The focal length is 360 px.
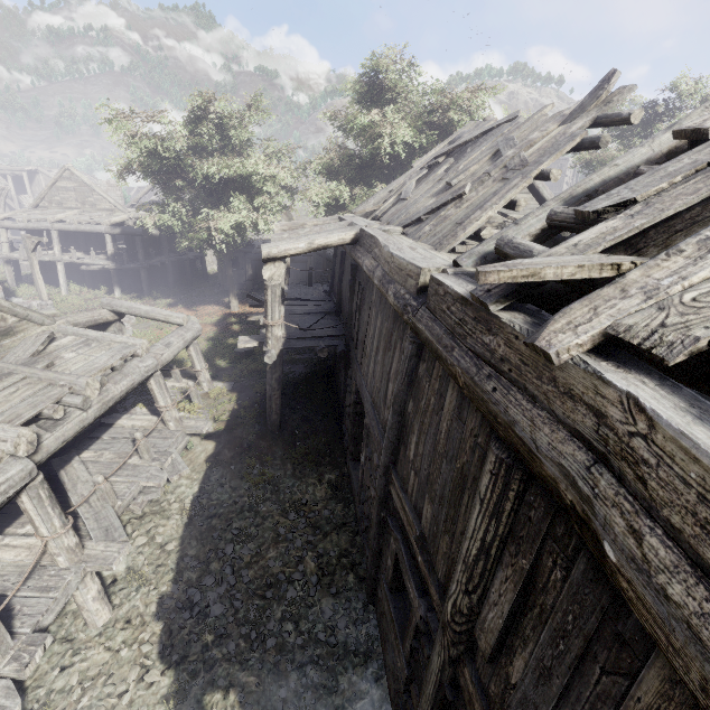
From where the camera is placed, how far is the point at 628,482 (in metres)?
1.72

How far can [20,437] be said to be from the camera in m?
5.47

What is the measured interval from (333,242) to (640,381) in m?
7.58

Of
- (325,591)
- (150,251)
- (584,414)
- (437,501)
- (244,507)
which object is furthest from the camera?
(150,251)

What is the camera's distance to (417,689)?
4.29 meters

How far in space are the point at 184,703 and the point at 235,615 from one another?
140 cm

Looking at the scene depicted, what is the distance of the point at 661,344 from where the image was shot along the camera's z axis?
185 centimetres

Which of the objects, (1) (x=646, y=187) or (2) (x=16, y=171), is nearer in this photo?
(1) (x=646, y=187)

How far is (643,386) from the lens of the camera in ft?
5.90

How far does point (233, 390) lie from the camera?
12.5m

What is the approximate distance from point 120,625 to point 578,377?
361 inches

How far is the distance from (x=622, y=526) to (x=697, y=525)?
0.31 metres

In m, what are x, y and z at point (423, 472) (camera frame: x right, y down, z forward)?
(0.83, 1.42, 4.33)

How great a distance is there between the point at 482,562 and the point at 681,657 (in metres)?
1.57

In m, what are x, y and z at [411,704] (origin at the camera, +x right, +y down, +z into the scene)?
(0.70, 4.31, 4.41)

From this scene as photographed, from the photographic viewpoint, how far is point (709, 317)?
1.80 meters

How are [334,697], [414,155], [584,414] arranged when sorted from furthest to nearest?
[414,155]
[334,697]
[584,414]

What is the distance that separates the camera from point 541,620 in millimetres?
2316

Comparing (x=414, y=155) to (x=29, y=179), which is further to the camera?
(x=29, y=179)

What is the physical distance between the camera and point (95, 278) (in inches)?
1126

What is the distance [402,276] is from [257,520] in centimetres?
706

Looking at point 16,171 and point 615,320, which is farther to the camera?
point 16,171

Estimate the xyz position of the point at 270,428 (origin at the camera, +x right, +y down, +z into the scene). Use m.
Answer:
(-2.53, 2.20, 10.76)
